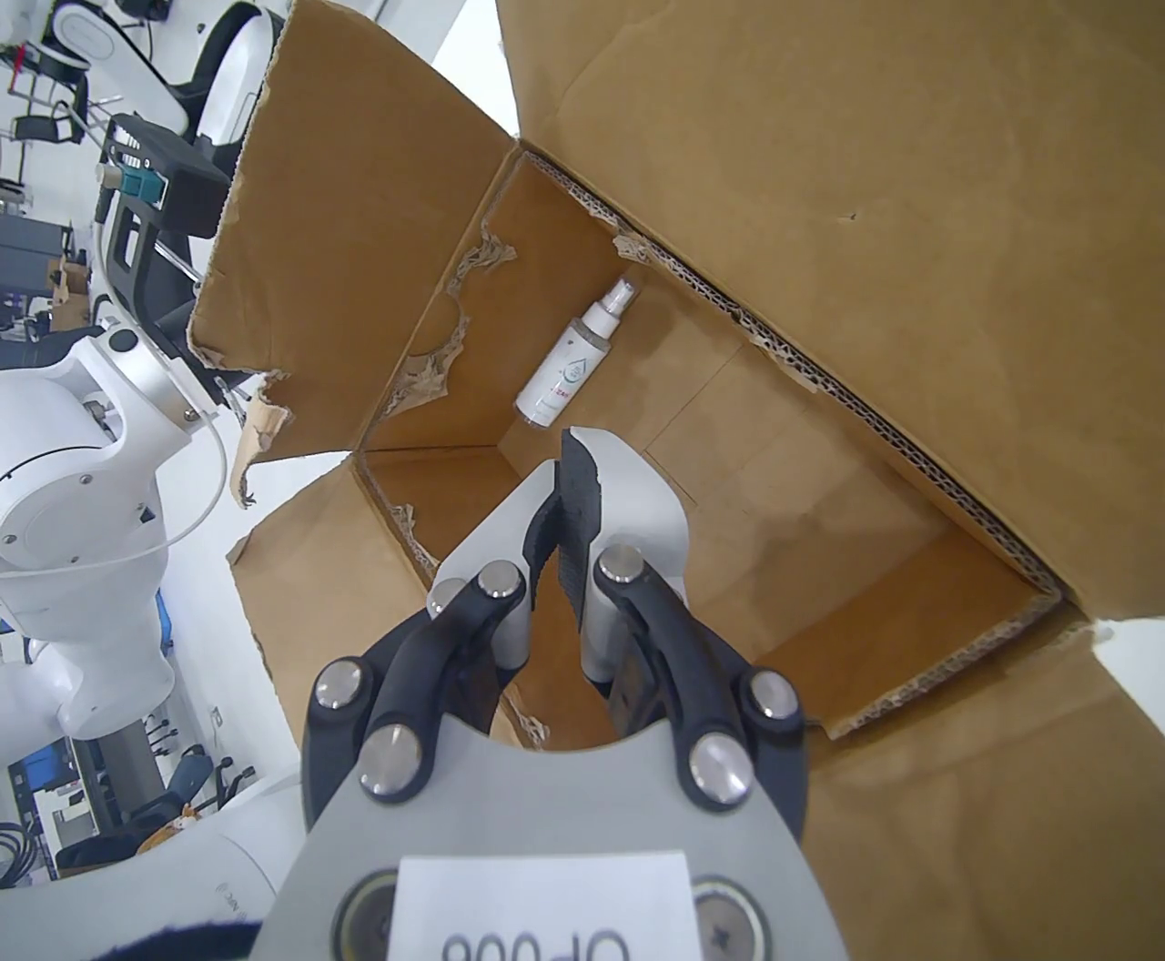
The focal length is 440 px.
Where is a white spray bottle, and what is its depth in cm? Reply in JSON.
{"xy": [584, 345], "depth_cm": 34.4}
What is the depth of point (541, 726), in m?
0.252
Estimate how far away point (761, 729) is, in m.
0.065
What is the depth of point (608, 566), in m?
0.087
